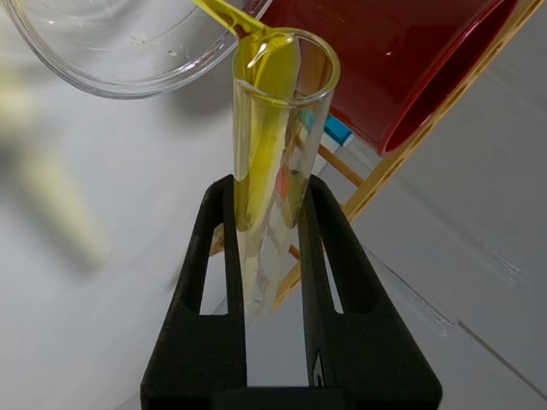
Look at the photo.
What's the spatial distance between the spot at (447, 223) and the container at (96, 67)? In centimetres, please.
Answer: 43.3 cm.
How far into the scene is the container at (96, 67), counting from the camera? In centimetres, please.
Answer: 14.5 cm.
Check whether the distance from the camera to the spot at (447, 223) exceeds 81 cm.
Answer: No.
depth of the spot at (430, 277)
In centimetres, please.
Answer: 50.3 cm.
